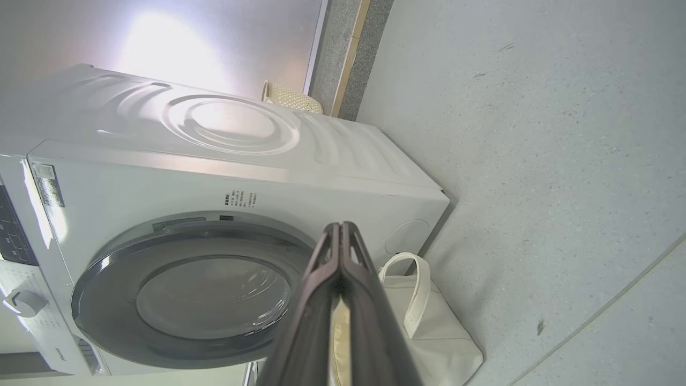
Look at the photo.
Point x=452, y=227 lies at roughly 566 mm from the camera.
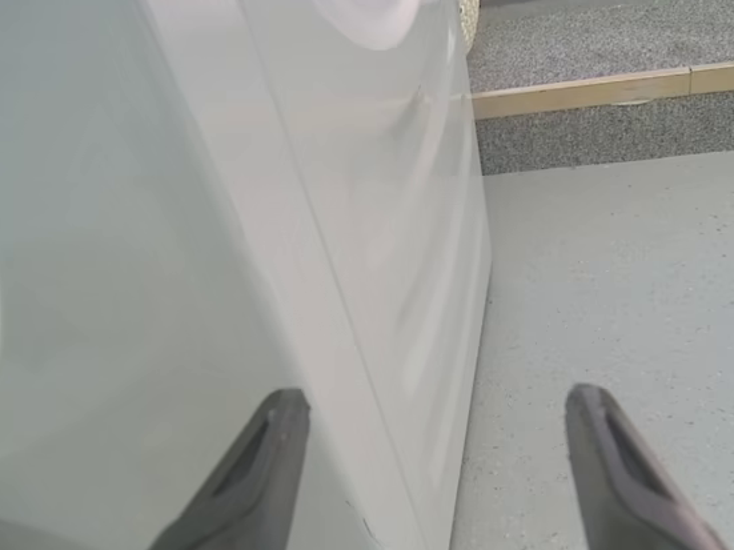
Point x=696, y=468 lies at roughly 466 mm from the camera.
